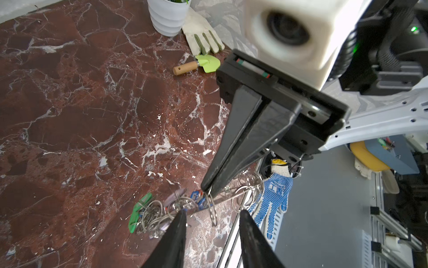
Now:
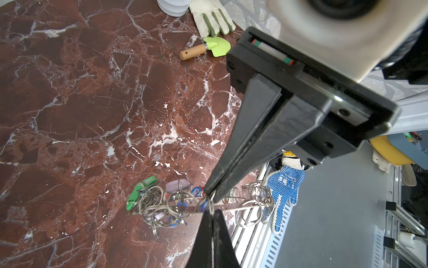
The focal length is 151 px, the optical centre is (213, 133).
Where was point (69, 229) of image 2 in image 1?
[56, 243]
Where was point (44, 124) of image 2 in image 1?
[35, 136]
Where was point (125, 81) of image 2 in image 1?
[120, 94]
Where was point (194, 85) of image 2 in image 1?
[186, 98]
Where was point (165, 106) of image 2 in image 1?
[158, 117]
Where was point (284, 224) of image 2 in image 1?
[276, 232]
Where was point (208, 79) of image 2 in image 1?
[199, 92]
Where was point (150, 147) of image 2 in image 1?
[143, 157]
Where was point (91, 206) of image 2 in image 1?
[80, 218]
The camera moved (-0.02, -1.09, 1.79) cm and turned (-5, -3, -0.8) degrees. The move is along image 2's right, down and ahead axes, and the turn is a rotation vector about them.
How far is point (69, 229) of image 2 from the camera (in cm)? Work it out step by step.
In image 1: (56, 243)
Lens distortion: small, but non-square pixels can throw off triangulation
Depth ≈ 27.9 cm
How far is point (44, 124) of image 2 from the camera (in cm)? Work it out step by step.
In image 1: (35, 136)
Lens distortion: small
Corrected for the turn = (35, 136) rotated by (5, 3, 0.8) degrees = (52, 121)
Disparity in x = 52 − 44 = 8 px, too small to triangulate
Depth ≈ 30.4 cm
